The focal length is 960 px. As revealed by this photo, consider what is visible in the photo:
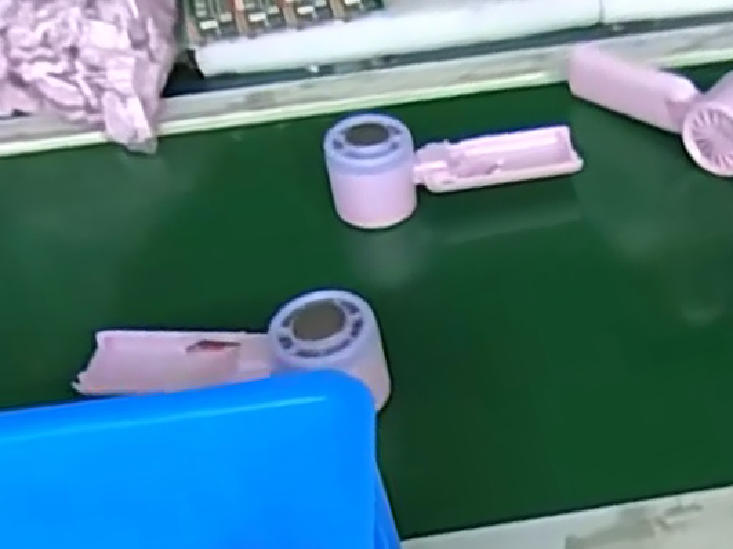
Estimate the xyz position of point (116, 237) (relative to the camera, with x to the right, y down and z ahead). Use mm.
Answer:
(-215, -31, 883)

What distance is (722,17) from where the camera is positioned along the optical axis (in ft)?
2.501

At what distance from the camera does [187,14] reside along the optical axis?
79.6 centimetres

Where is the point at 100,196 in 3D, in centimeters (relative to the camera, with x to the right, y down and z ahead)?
(-22.3, -6.5, 86.4)

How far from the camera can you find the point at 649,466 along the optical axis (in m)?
0.892

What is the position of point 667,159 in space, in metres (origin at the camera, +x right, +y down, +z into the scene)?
(0.216, -0.083, 0.674)

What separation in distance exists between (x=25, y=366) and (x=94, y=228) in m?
0.141

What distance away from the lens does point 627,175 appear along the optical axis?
72.5 cm

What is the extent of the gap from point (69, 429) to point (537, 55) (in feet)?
1.691

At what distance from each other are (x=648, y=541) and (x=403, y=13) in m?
0.499

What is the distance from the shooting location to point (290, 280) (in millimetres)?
916

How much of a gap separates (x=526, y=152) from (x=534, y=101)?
0.112m

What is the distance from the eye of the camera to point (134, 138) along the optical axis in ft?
2.441

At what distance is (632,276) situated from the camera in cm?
86.8

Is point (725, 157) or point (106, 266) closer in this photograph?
point (725, 157)

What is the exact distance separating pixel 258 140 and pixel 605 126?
308 millimetres

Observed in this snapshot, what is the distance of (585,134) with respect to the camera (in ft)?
2.371

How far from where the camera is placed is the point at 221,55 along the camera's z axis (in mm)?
783

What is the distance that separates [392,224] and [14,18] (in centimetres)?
31.5

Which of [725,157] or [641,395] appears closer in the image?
[725,157]
